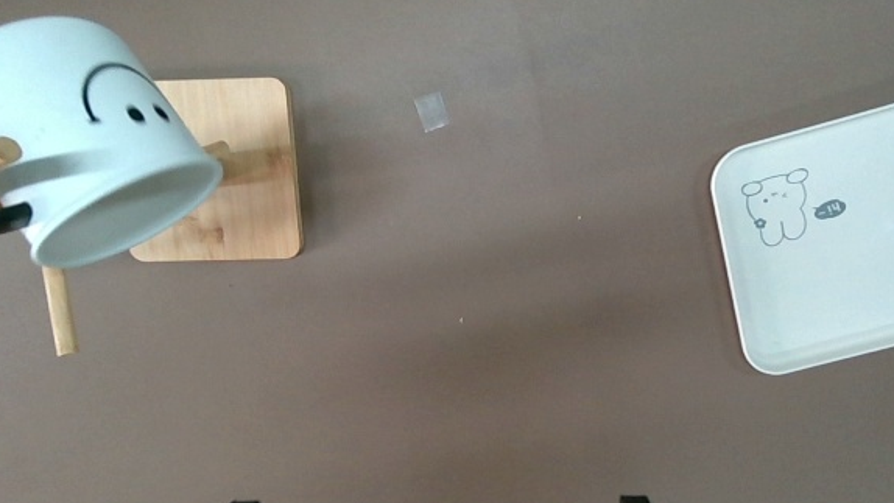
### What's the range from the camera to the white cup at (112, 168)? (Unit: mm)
280 mm or so.

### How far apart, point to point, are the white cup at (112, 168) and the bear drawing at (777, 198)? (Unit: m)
Close to 0.509 m.

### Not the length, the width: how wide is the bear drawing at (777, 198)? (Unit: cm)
About 5.0 cm across.

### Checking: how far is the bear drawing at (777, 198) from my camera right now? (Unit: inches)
21.2 in from the camera.

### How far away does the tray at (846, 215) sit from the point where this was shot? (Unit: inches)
Estimated at 21.3 in.

